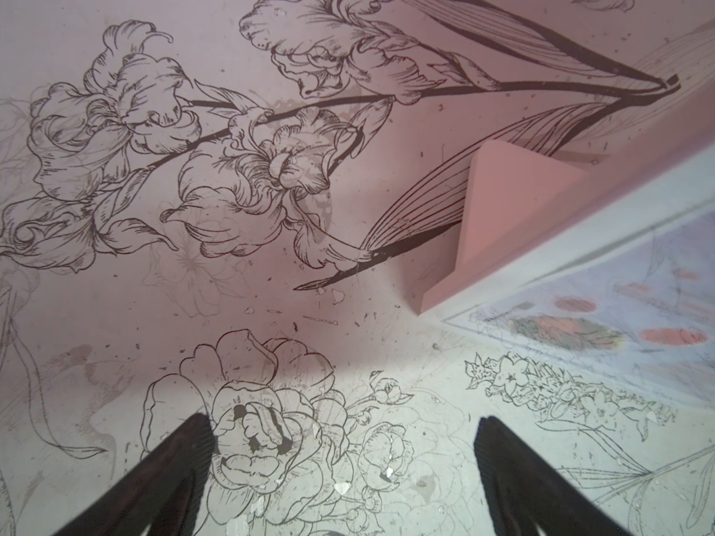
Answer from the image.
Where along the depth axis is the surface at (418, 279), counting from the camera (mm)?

171 millimeters

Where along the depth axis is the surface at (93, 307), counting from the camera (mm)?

153 millimeters

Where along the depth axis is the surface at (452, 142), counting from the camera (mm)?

181 millimeters

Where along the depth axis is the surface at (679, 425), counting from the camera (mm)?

179 millimeters

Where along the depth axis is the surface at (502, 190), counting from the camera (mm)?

163 millimeters

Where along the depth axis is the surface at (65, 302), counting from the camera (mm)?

151 millimeters

